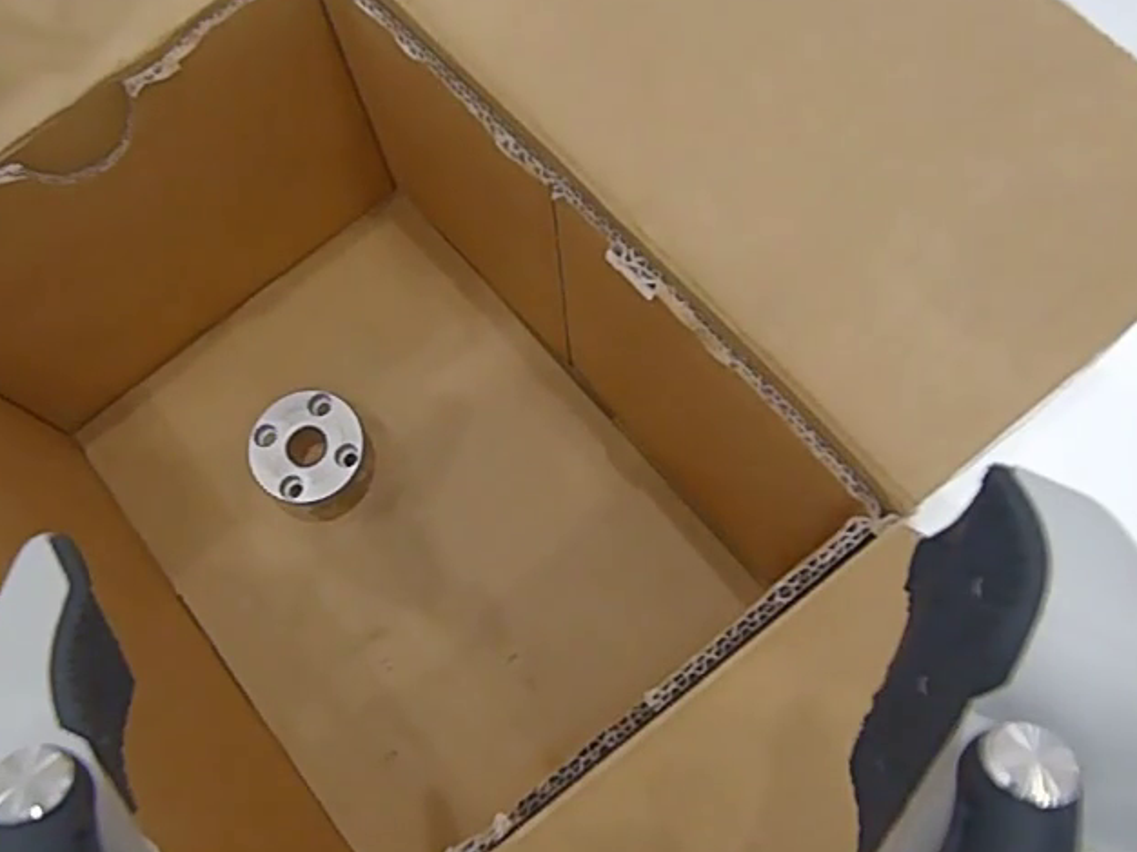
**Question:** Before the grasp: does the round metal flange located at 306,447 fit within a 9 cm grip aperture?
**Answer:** yes

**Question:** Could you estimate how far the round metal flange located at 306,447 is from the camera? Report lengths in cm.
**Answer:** 41.7 cm

